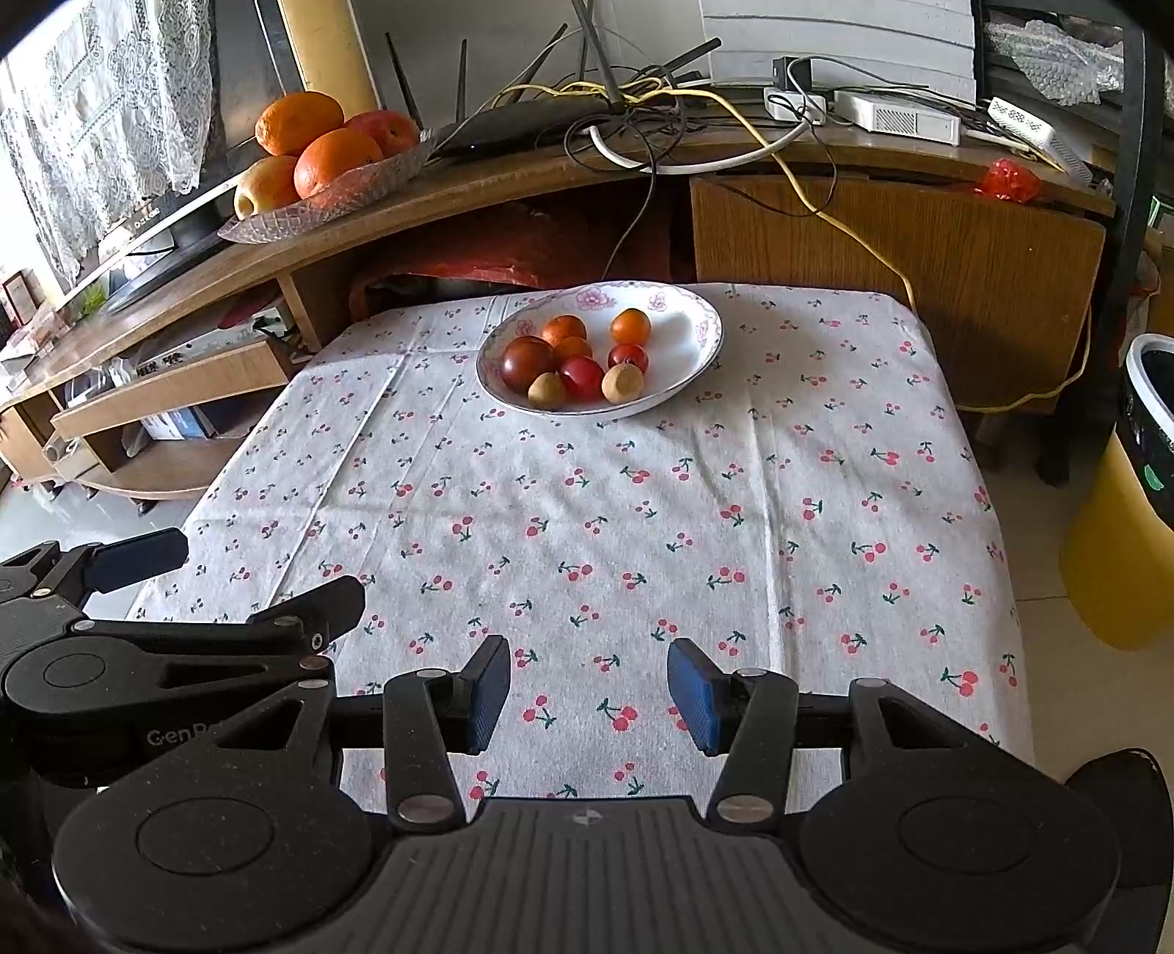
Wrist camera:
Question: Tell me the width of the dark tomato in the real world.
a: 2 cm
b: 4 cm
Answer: b

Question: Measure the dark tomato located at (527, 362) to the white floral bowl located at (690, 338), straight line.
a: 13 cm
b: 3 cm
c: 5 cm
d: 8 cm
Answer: a

